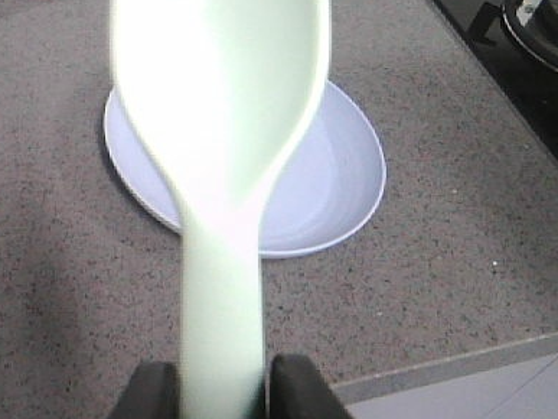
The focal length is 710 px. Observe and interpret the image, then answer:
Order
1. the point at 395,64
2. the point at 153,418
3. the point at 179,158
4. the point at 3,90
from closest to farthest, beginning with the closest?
1. the point at 153,418
2. the point at 179,158
3. the point at 3,90
4. the point at 395,64

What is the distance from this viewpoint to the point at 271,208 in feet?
1.775

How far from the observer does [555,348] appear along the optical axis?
584 millimetres

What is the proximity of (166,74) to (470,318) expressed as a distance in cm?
44.9

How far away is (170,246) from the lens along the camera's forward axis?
0.499 m

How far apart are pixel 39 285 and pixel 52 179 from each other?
0.092m

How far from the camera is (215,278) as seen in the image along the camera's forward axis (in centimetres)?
11.7

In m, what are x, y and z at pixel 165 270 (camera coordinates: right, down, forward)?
(-0.079, 0.043, 0.486)

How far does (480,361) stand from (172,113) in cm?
46.2

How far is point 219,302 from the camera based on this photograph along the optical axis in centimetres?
11.5

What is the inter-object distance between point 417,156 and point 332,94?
9.4 centimetres

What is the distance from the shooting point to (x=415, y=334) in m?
0.513

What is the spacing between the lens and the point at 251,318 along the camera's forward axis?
11.5cm

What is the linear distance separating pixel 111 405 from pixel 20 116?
247 millimetres

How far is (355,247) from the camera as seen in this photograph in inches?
21.61

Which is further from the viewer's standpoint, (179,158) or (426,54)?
(426,54)

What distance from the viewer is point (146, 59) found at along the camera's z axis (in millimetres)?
132

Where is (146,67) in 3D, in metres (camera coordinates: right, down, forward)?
(-0.025, -0.027, 0.131)

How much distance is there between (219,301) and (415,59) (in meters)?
0.657

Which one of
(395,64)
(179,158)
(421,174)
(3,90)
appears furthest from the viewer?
(395,64)

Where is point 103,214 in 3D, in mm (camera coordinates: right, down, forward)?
(-127, 4, 501)

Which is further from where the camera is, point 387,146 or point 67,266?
point 387,146

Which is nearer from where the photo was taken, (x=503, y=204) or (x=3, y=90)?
(x=3, y=90)
